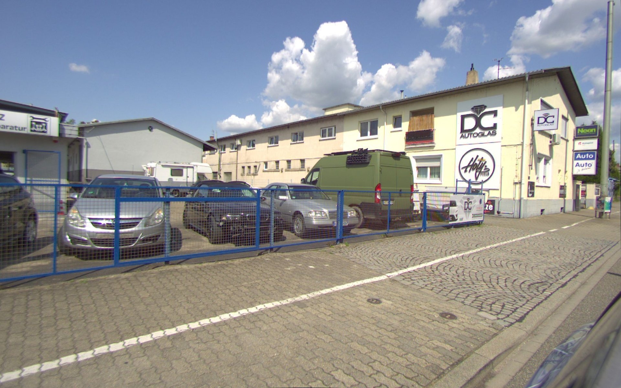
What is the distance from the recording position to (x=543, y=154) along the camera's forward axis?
59.9 ft

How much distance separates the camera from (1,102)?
56.8 metres

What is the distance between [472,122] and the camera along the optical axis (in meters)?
18.8

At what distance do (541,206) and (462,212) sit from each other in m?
9.58

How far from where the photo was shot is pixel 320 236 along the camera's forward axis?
8848 mm

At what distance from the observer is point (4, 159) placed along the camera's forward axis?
14377 mm

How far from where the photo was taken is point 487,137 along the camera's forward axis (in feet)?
59.6

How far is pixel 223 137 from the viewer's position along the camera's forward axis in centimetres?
4195

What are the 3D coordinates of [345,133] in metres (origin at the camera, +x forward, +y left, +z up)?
(26.50, -3.26, 4.56)

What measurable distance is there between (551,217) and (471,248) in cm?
1250

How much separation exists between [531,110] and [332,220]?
1457cm

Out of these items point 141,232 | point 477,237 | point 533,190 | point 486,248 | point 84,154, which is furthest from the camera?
point 84,154

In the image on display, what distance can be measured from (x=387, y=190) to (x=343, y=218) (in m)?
1.52

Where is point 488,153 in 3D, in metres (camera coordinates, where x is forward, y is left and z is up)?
(18.15, -10.28, 2.03)

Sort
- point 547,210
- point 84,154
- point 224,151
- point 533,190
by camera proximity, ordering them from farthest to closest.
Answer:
1. point 224,151
2. point 84,154
3. point 547,210
4. point 533,190

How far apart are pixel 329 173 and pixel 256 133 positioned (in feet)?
87.2

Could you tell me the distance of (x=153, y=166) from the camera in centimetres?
2544

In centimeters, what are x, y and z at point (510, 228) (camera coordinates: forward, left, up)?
(1190, -757, -137)

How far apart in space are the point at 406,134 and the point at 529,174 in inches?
307

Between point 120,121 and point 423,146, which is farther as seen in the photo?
point 120,121

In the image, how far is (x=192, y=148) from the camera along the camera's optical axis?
34.2m

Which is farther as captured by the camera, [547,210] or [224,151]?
[224,151]
